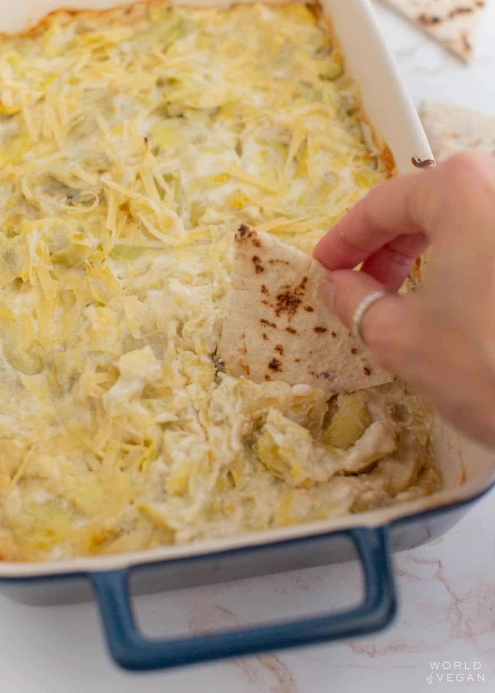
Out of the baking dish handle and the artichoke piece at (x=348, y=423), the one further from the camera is the artichoke piece.
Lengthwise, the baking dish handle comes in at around 10 centimeters.
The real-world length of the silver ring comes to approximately 2 centimeters.
